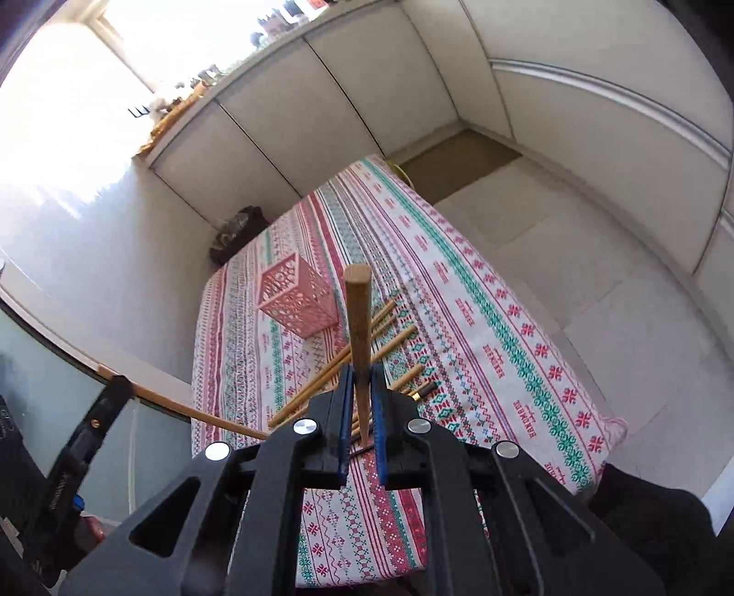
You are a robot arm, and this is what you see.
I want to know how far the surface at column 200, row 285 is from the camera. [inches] 35.4 inches
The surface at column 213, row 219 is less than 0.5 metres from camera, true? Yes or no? no
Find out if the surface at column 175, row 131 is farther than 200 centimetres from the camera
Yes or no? no
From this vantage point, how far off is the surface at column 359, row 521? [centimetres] 23.8 centimetres
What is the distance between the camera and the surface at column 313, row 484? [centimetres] 6.4 centimetres
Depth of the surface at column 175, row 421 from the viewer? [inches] 18.0 inches
